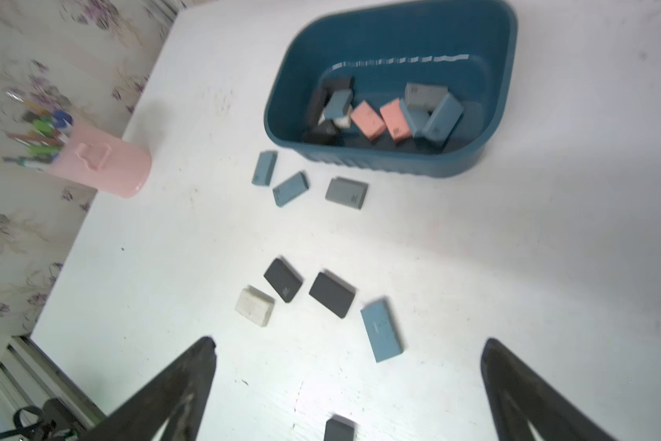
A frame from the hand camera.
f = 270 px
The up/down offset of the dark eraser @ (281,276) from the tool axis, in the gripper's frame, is 11.9 cm down.
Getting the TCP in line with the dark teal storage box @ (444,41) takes 10.9 cm right and 10.4 cm up.
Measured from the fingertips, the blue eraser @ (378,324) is 16.5 cm away.
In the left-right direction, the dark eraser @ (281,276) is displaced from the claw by 7.2 cm left.
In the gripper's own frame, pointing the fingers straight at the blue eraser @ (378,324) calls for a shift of 3.2 cm right and 11.8 cm down.
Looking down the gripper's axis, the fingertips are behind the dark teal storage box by 27.4 cm.
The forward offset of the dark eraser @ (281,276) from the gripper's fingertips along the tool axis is 17.4 cm.
